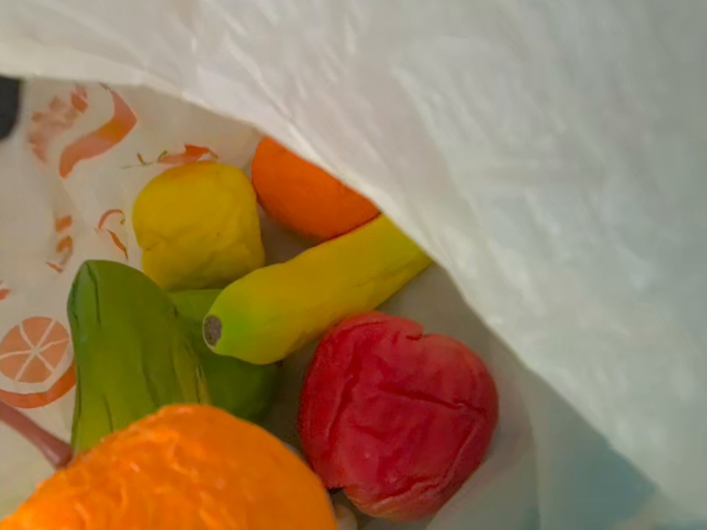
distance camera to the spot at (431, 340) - 213 millimetres
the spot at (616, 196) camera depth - 78 millimetres
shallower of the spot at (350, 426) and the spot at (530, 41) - the spot at (530, 41)
